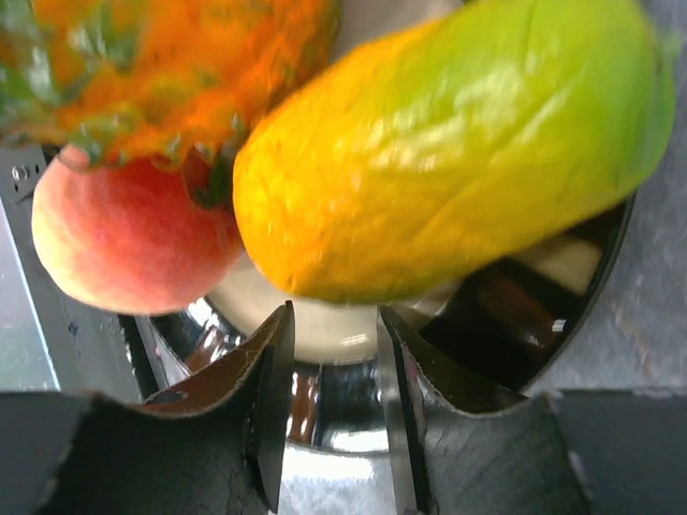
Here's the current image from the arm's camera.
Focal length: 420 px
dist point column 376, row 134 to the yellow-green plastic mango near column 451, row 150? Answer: A straight line from point column 376, row 134 to the yellow-green plastic mango near column 451, row 150 would be 14 millimetres long.
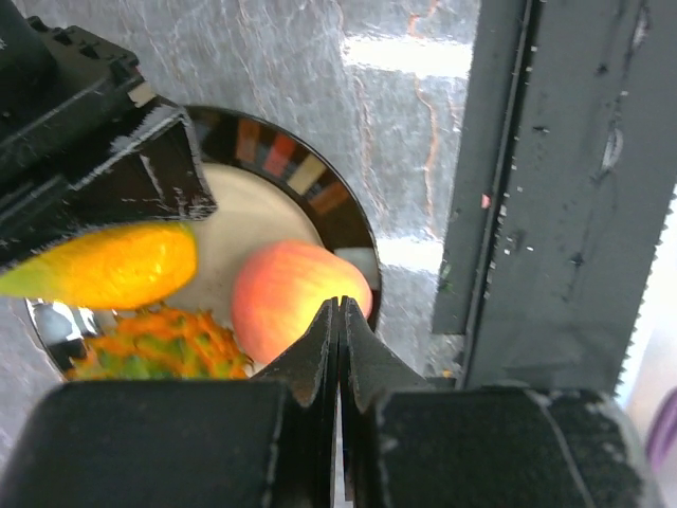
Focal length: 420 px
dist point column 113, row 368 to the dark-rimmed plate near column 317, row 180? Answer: A straight line from point column 113, row 368 to the dark-rimmed plate near column 317, row 180 would be 144 millimetres long.
